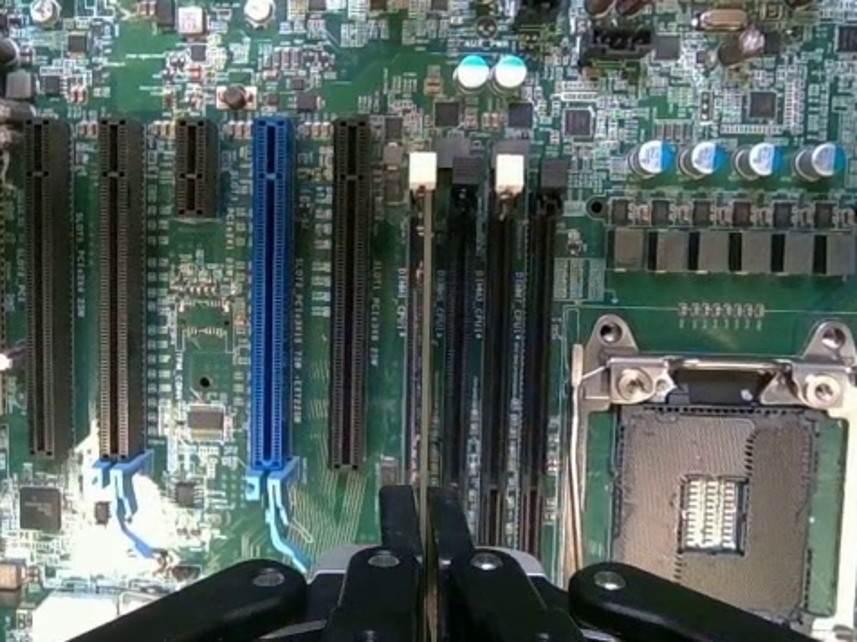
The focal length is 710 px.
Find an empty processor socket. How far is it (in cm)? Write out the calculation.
Pixel: (718, 482)
Edges: (618, 504), (809, 515)
Apparent size = √((809 − 618)² + (515 − 504)²) = 191 px
True size ≈ 4.9 cm
Depth = focal length × true size / apparent size = 710 × 4.9 / 191 = 18.2 cm
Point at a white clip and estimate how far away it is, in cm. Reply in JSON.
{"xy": [421, 174], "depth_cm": 16.8}
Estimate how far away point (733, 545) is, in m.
0.18
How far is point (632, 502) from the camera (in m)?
0.18
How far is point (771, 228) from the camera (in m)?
0.18
